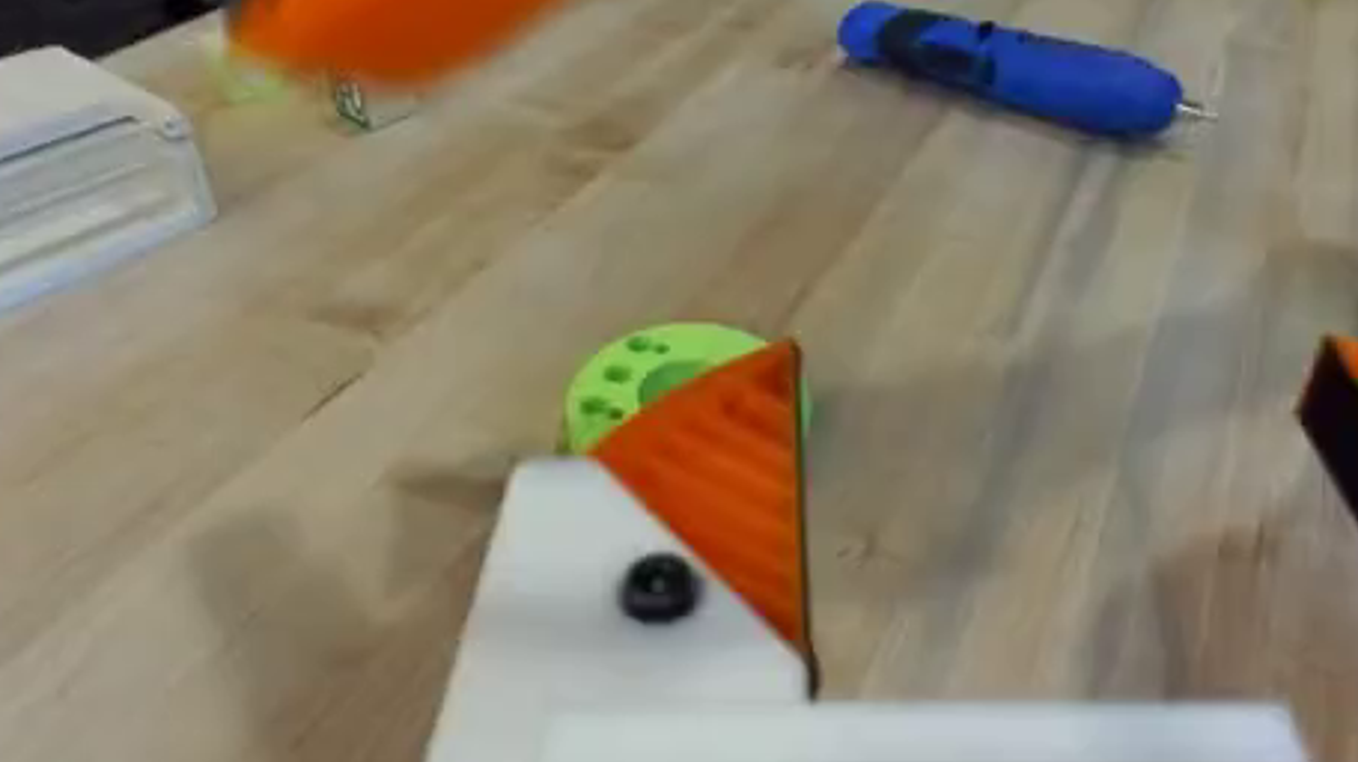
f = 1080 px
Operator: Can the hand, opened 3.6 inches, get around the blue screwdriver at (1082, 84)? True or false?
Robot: true
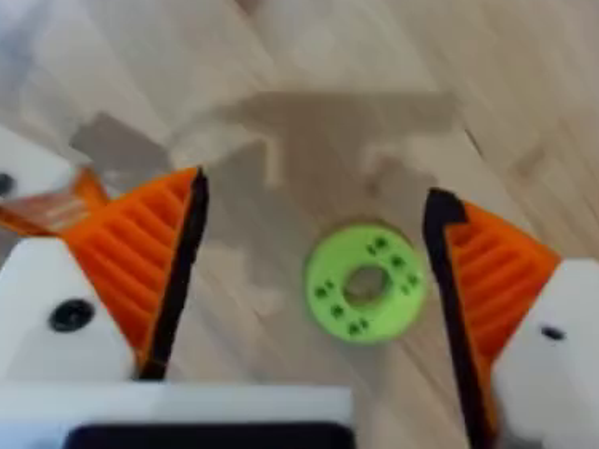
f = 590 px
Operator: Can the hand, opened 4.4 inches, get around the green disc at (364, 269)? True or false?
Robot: true
